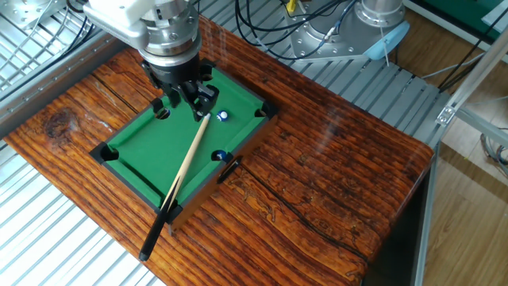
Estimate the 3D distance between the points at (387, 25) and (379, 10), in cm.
4.5
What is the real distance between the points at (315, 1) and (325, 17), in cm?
4.9
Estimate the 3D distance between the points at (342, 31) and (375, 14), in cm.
11.8
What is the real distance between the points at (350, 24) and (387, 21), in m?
0.098
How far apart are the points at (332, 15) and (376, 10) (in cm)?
14.0
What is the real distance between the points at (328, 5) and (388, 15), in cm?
16.8
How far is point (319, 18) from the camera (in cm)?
96.2
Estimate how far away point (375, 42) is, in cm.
86.3
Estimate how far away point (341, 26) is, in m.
0.914
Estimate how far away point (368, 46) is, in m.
0.880
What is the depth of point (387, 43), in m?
0.852
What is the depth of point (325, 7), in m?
0.925
